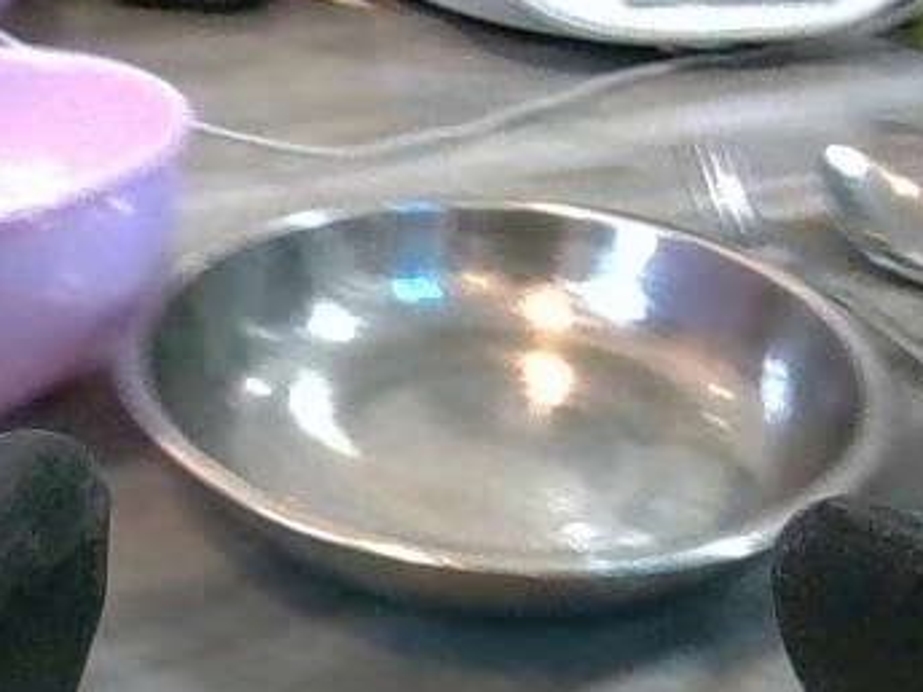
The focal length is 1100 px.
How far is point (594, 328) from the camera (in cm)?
27.2
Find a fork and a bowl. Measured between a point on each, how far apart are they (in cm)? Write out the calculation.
Fork: pixel (725, 183), depth ~ 41.0 cm
Bowl: pixel (486, 406), depth ~ 25.8 cm
Gap across the image ~ 13.7 cm
Depth gap = 41.0 - 25.8 = 15.2 cm
Total distance = sqrt(gap across the image**2 + depth gap**2) = sqrt(13.7**2 + 15.2**2) = 20.5 cm
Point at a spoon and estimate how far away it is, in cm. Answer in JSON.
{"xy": [908, 237], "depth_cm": 34.0}
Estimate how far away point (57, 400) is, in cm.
25.9
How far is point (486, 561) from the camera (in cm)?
17.6
